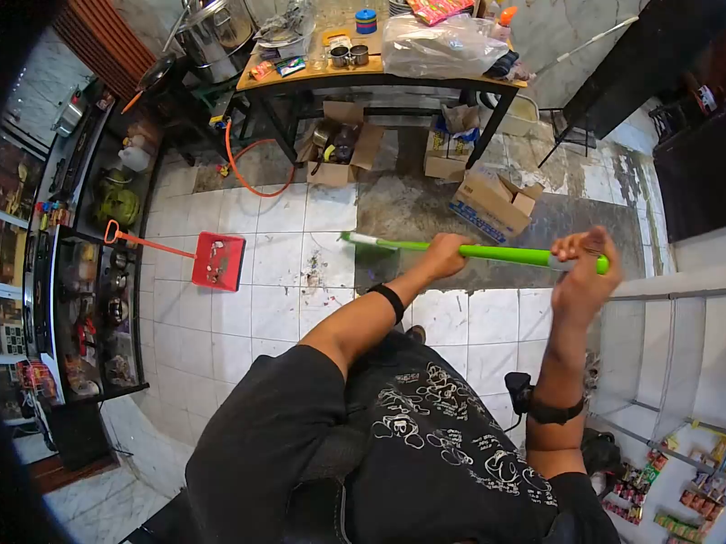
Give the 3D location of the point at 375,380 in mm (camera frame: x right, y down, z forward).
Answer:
(16, 173, 418)

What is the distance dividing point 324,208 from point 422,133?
759 millimetres

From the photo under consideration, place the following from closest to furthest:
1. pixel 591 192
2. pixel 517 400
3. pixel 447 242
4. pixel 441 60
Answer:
pixel 517 400 < pixel 447 242 < pixel 441 60 < pixel 591 192

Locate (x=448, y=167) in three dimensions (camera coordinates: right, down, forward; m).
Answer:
(0.431, -0.545, 1.323)

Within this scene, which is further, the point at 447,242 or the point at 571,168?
the point at 571,168

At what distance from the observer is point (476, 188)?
1.142m

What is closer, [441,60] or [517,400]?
[517,400]

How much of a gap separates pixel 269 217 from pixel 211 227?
420mm

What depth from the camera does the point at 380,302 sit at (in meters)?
0.438

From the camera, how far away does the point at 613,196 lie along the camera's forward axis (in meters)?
1.350

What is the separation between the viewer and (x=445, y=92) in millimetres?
1650

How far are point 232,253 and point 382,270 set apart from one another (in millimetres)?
889

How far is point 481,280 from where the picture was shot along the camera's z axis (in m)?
1.403

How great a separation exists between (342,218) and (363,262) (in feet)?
0.866

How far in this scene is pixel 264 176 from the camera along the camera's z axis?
1.556m

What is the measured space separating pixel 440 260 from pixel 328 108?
1.164 meters

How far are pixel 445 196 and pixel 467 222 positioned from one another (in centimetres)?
18.9

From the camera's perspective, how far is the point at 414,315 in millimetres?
1423

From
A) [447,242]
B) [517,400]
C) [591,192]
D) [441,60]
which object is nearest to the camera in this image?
[517,400]

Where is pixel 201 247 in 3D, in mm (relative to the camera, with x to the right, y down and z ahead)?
(-987, -141, 1487)

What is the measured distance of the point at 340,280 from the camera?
1.453 meters

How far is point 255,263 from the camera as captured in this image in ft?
4.926

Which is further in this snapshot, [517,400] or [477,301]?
[477,301]
